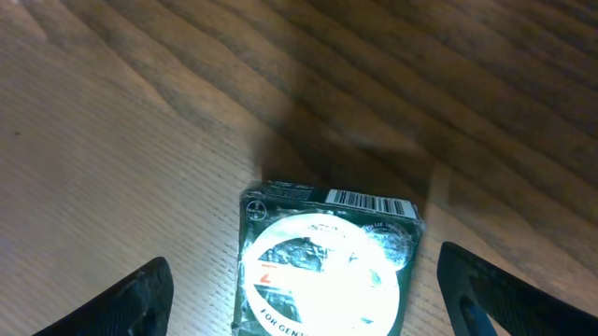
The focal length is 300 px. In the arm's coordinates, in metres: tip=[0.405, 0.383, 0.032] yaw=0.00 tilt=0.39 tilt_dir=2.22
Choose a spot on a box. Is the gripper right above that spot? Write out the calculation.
Box: pixel (326, 266)
Spot straight below the gripper: (304, 261)
Error right in the picture ≈ 0.008 m
Error up in the picture ≈ -0.001 m
Picture right, in the arm's axes = (cos(yaw), sin(yaw)) = (cos(0.00), sin(0.00)) = (1.000, 0.000)
Picture up, in the arm's axes = (-sin(yaw), cos(yaw)) = (0.000, 1.000)
Move = error right × picture right + error up × picture up = 0.008 × (1.000, 0.000) + (-0.001) × (0.000, 1.000) = (0.008, -0.001) m
Target = tip + move = (0.405, 0.383) + (0.008, -0.001) = (0.413, 0.382) m
Length of the move = √(0.008² + (-0.001)²) = 0.008 m
Lined up (within 0.02 m)? 0.008 < 0.02, so yes
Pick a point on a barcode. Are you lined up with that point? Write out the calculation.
Barcode: pixel (360, 198)
Spot straight below the gripper: (304, 261)
Error right in the picture ≈ 0.019 m
Error up in the picture ≈ 0.021 m
Picture right, in the arm's axes = (cos(yaw), sin(yaw)) = (cos(0.00), sin(0.00)) = (1.000, 0.000)
Picture up, in the arm's axes = (-sin(yaw), cos(yaw)) = (0.000, 1.000)
Move = error right × picture right + error up × picture up = 0.019 × (1.000, 0.000) + 0.021 × (0.000, 1.000) = (0.019, 0.021) m
Target = tip + move = (0.405, 0.383) + (0.019, 0.021) = (0.424, 0.404) m
Length of the move = √(0.019² + 0.021²) = 0.028 m
Lined up (within 0.02 m)? 0.028 ≥ 0.02, so no
